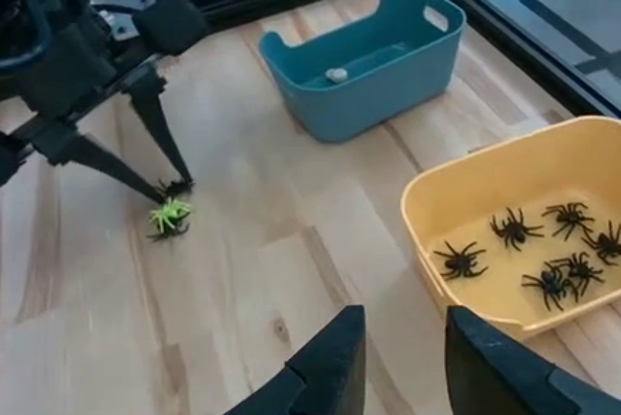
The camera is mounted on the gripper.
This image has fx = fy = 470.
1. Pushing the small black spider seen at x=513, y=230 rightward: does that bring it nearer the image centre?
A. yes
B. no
B.
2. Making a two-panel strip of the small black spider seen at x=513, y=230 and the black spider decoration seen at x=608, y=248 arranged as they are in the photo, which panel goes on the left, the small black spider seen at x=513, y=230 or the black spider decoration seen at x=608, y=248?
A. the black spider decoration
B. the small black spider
B.
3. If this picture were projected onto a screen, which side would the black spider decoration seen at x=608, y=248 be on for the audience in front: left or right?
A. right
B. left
A.
